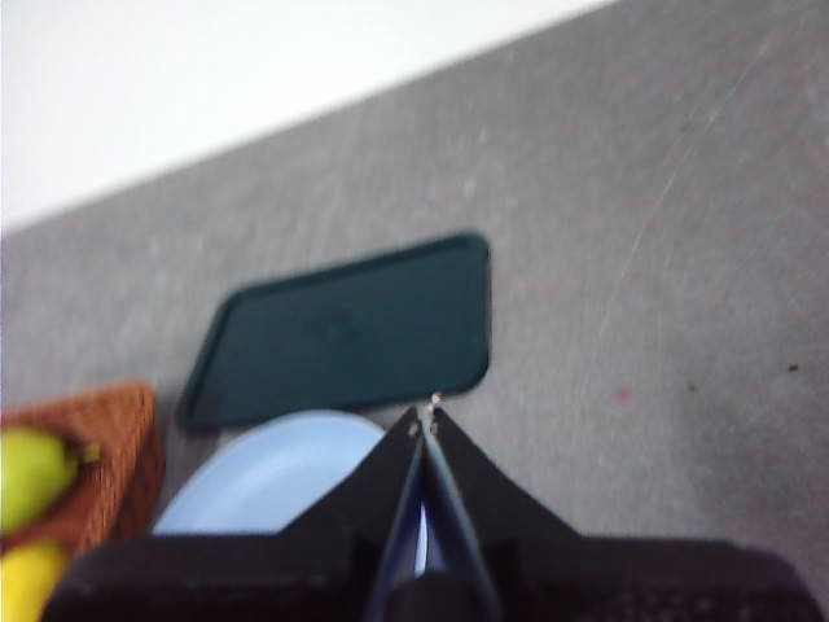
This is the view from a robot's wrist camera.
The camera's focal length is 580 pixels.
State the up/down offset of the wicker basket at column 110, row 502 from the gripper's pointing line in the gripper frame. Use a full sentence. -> In the gripper frame, the vertical correction needed to align with the wicker basket at column 110, row 502 is 0.181 m down.
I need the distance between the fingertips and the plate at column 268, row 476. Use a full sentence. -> Distance from the claw tips to the plate at column 268, row 476 is estimated at 0.323 m.
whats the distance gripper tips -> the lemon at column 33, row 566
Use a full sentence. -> The straight-line distance between the gripper tips and the lemon at column 33, row 566 is 0.398 m.
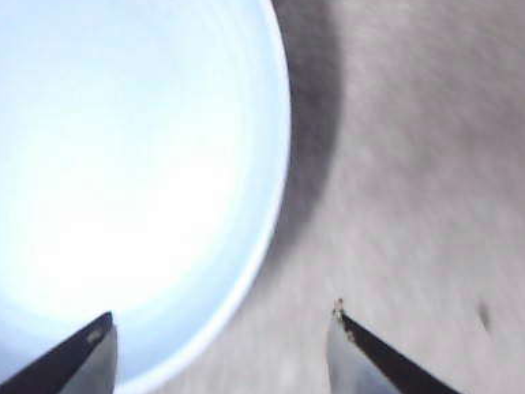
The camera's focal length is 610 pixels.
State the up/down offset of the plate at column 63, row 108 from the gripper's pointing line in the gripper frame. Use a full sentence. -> In the gripper frame, the vertical correction needed to align with the plate at column 63, row 108 is 0.020 m up.
